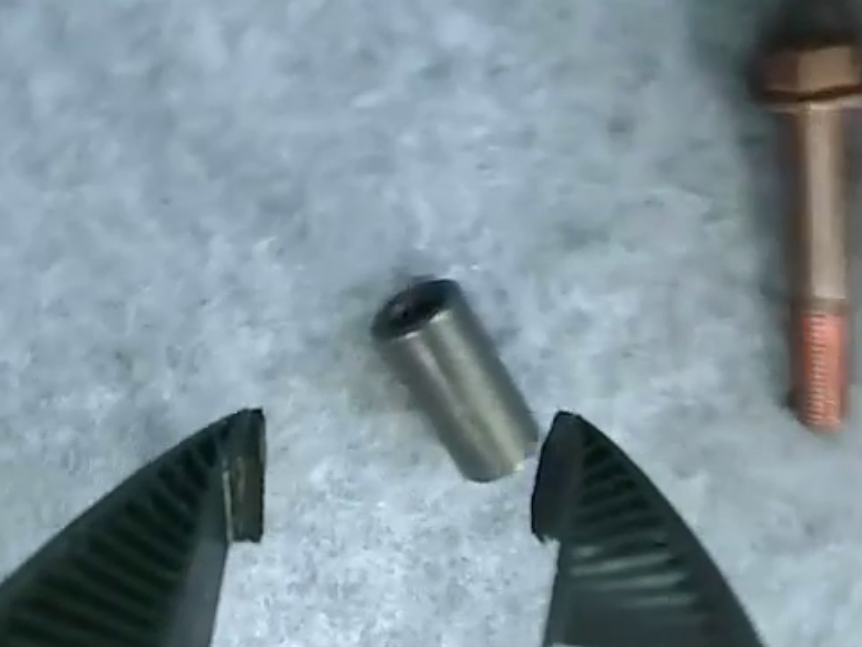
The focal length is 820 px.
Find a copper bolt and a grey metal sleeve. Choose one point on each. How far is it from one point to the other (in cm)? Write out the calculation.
Copper bolt: pixel (810, 196), depth ~ 15.4 cm
Grey metal sleeve: pixel (455, 380), depth ~ 14.7 cm
Gap in the image plane ~ 7.5 cm
Depth gap = 15.4 - 14.7 = 0.7 cm
Distance = sqrt(gap in the image plane**2 + depth gap**2) = sqrt(7.5**2 + 0.7**2) = 7.5 cm
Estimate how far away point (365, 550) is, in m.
0.169
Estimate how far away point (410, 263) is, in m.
0.149
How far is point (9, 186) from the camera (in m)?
0.137
